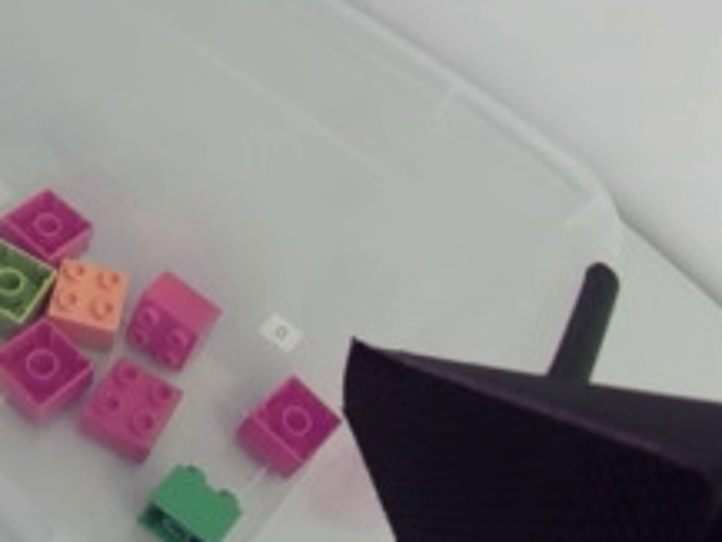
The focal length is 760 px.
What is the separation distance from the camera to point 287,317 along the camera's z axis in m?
0.314

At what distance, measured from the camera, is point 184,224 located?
31.1 centimetres

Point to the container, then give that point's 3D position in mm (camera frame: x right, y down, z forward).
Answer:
(261, 44), at (-33, -77, 250)

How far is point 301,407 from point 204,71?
0.148 m

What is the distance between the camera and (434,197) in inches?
10.01

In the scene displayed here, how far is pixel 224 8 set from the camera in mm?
249

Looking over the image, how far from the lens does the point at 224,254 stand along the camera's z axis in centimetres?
31.1

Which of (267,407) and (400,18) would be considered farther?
(400,18)

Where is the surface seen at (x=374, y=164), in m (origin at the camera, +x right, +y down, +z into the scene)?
(0.005, -0.036, 0.257)

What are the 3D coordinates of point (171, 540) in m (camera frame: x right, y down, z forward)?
(-0.070, 0.110, 0.285)

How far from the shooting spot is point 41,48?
0.949 feet

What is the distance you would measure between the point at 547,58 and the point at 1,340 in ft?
1.314

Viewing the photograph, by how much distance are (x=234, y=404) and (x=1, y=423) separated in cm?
10.4

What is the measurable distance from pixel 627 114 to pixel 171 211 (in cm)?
34.5

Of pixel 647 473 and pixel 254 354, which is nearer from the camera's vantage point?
pixel 647 473

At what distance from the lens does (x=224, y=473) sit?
12.54 inches

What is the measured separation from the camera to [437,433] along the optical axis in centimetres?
8.9

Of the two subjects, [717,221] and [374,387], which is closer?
[374,387]
